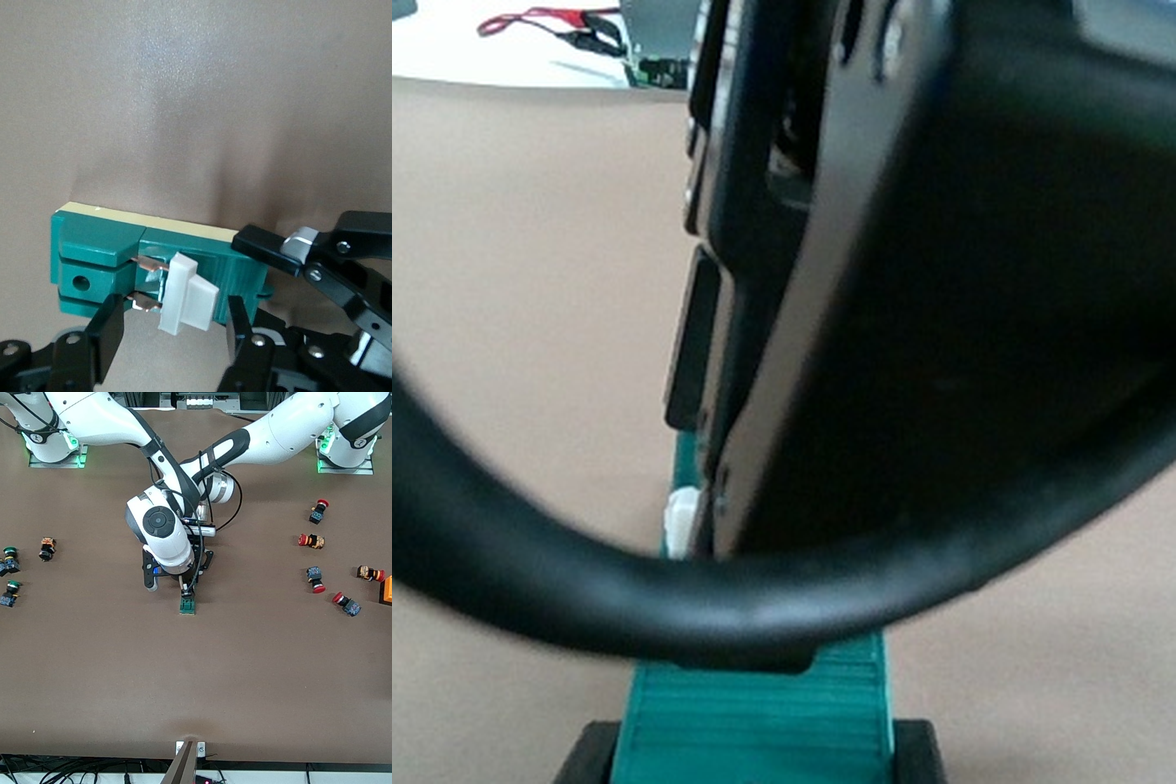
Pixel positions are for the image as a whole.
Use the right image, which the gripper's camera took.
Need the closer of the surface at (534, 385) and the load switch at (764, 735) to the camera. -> The load switch at (764, 735)
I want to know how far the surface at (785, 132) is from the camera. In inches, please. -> 4.6 inches
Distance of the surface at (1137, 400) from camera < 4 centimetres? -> No
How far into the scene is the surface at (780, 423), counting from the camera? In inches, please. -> 3.8 inches
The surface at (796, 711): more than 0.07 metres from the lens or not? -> Yes
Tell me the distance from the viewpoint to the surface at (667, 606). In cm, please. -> 6.9 centimetres
